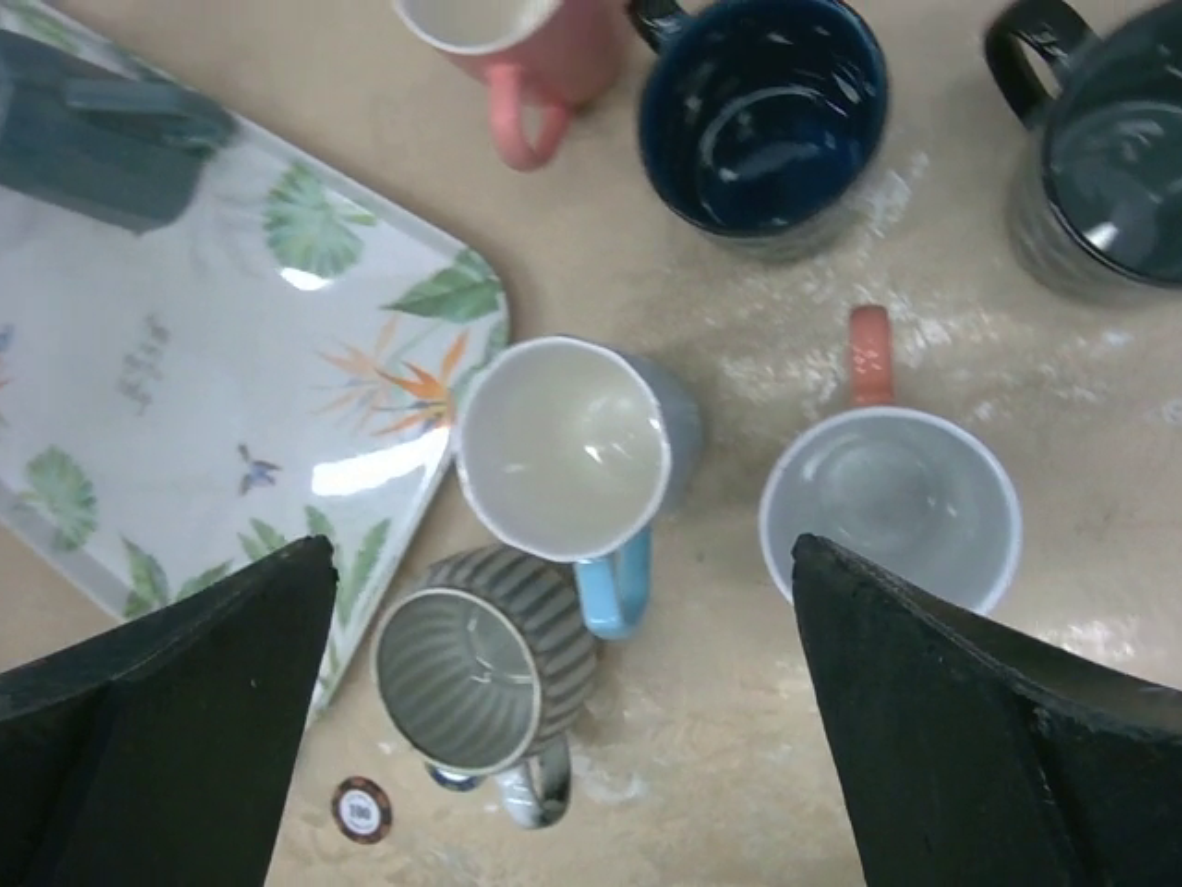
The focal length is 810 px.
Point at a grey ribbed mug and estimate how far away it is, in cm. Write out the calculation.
Pixel: (449, 660)
Endpoints: (376, 659), (585, 700)
Size in the image = √((585 − 376)² + (700 − 659)²) = 213 px
Physical size ≈ 9.9 cm
Depth = focal length × physical size / size in the image = 810 × 9.9 / 213 = 37.6 cm
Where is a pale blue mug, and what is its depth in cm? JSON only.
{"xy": [580, 424], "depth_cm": 31.9}
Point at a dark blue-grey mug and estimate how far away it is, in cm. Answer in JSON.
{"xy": [765, 93], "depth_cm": 34.6}
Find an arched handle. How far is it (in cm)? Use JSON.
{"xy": [525, 156], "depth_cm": 32.3}
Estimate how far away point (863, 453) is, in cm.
35.8
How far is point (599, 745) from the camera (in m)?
0.416
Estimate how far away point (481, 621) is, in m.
0.425
